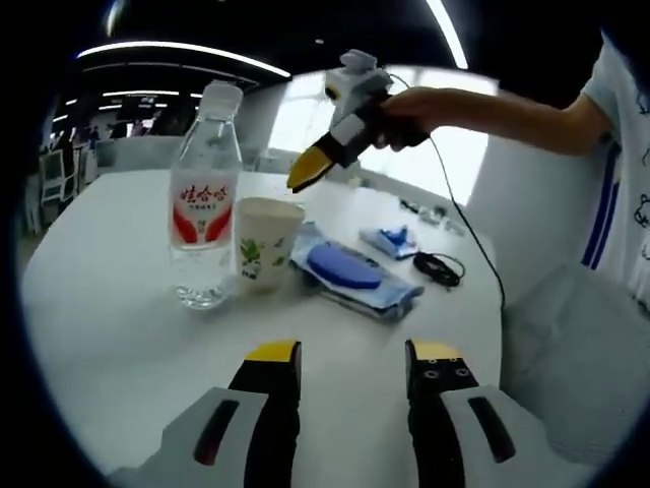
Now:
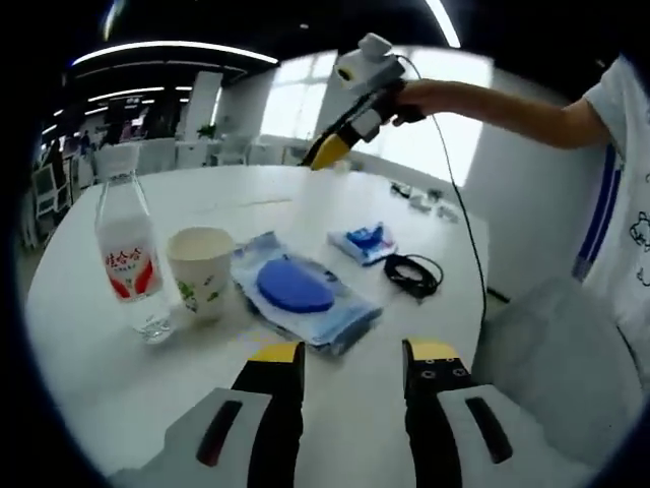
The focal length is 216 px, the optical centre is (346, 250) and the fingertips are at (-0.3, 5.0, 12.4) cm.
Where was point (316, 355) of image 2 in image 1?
[374, 320]
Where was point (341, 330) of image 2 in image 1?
[397, 301]
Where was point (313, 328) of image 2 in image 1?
[369, 300]
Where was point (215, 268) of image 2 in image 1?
[288, 231]
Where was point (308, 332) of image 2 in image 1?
[367, 302]
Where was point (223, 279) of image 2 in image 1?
[291, 245]
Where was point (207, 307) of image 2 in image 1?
[270, 272]
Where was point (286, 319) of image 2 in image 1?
[345, 291]
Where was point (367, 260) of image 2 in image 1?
[398, 254]
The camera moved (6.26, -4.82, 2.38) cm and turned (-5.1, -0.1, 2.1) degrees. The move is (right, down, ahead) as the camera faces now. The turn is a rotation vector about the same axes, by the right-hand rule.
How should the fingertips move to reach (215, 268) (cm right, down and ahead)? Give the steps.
In image 1: (288, 231)
Lens distortion: too large to triangulate
Estimated depth ≈ 16.2 cm
Right of the camera ≈ -11.3 cm
Down from the camera ≈ 1.6 cm
From the fingertips = (right, down, depth) - fingertips = (-11.3, 1.6, 16.2) - (-0.3, 5.0, 12.4) = (-11.0, -3.4, 3.8) cm
Between the fingers? no
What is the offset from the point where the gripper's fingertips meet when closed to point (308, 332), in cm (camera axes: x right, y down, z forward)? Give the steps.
In image 1: (367, 302)
Lens distortion: small
Corrected for the turn = (367, 302) rotated by (5.1, 0.1, -2.1) degrees = (369, 281)
Shift in x = 369 - 308 = 61 px
Pixels from centre = 369 - 346 = 23 px
Depth = (focal length × move right - pixels from centre × move ahead) / shift = (216 × 6.26 - 23 × 2.38) / 61 = (1352.16 - 54.74) / 61 = 1297.42 / 61 = 21.3 cm
Right of the camera ≈ -4.0 cm
Down from the camera ≈ 8.7 cm
From the fingertips = (right, down, depth) - fingertips = (-4.0, 8.7, 21.3) - (-0.3, 5.0, 12.4) = (-3.7, 3.7, 8.9) cm
Between the fingers? no
